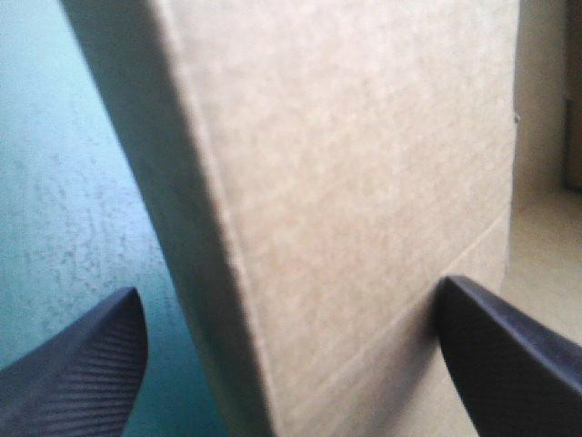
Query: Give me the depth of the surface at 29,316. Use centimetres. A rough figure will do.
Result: 32 cm
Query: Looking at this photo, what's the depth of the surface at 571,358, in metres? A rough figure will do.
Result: 0.08 m
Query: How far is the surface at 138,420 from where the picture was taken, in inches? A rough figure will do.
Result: 12 in
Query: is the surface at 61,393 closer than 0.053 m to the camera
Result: no
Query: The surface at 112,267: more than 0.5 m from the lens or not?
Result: no
